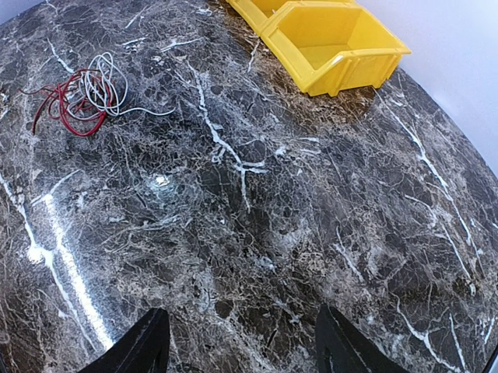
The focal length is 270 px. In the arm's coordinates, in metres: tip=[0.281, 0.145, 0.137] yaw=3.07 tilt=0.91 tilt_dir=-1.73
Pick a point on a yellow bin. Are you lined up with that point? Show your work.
Yellow bin: pixel (315, 44)
Spot straight below the gripper: (225, 314)
Gap right in the picture ~ 0.128 m
Gap up in the picture ~ 0.369 m
Picture right, in the arm's axes = (cos(yaw), sin(yaw)) = (cos(3.07), sin(3.07)) = (-0.997, 0.072)
Picture up, in the arm's axes = (-sin(yaw), cos(yaw)) = (-0.072, -0.997)
Move = gap right * picture right + gap up * picture up = 0.128 * (-0.997, 0.072) + 0.369 * (-0.072, -0.997) = (-0.154, -0.359) m
New position = tip + move = (0.281, 0.145) + (-0.154, -0.359) = (0.127, -0.214) m
Distance to move = sqrt((-0.154)**2 + (-0.359)**2) = 0.391 m
Lined up (within 0.02 m)? 0.391 >= 0.02, so no
